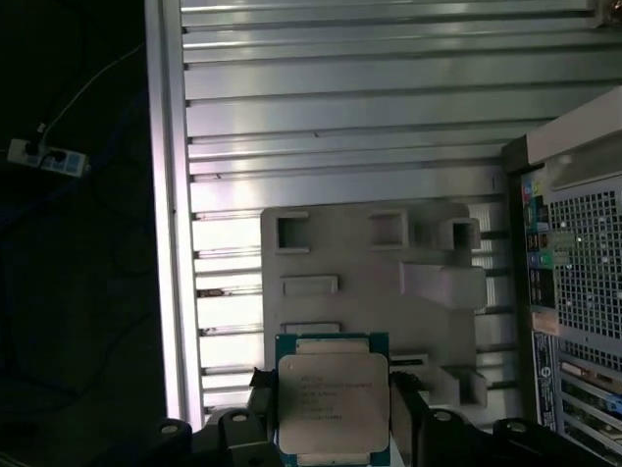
The cpu seen at column 333, row 404: more than 20 cm from the lens or not? (Y/N)

N

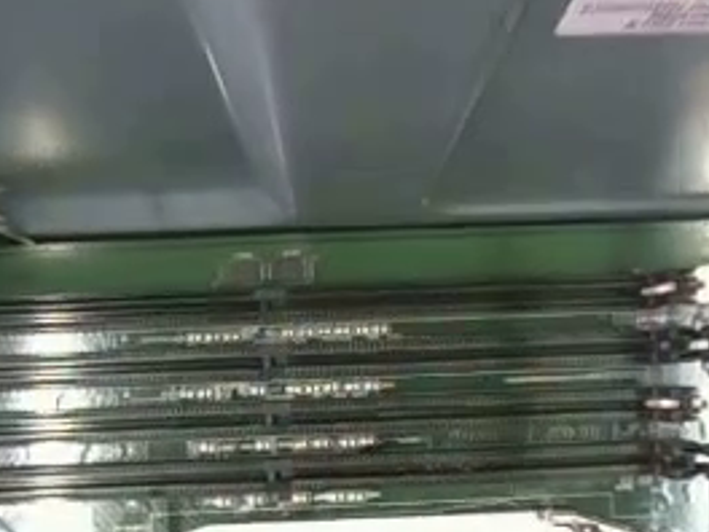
Point column 280, row 133: more than 10 cm from the lens or not? (Y/N)

Y

